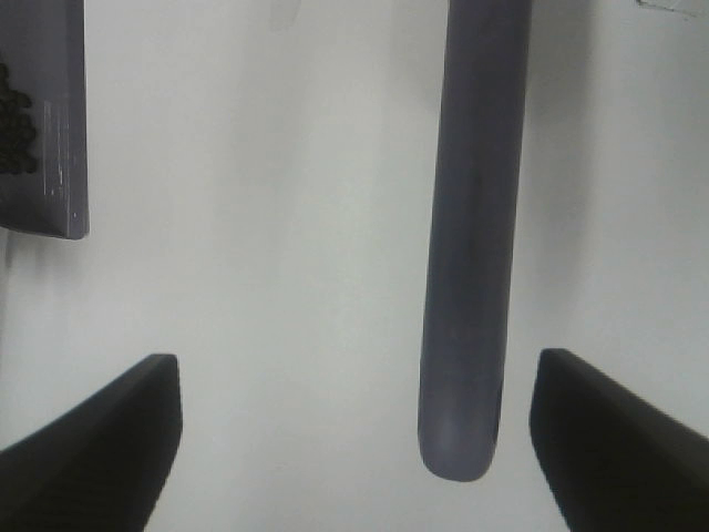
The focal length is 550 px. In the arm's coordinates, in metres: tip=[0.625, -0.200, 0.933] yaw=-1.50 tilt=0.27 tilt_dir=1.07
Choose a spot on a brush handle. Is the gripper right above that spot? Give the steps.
Brush handle: at (485, 47)
Spot straight below the gripper: (427, 226)
Gap right in the picture: about 0.024 m
Gap up in the picture: about 0.080 m
Picture right, in the arm's axes = (cos(yaw), sin(yaw)) = (cos(-1.50), sin(-1.50)) = (0.071, -0.997)
Picture up, in the arm's axes = (-sin(yaw), cos(yaw)) = (0.997, 0.071)
Move = gap right * picture right + gap up * picture up = 0.024 * (0.071, -0.997) + 0.080 * (0.997, 0.071) = (0.081, -0.018) m
New position = tip + move = (0.625, -0.200) + (0.081, -0.018) = (0.706, -0.218) m
Length of the move = sqrt(0.081^2 + (-0.018)^2) = 0.083 m
Lined up (within 0.02 m)? 0.083 >= 0.02, so no
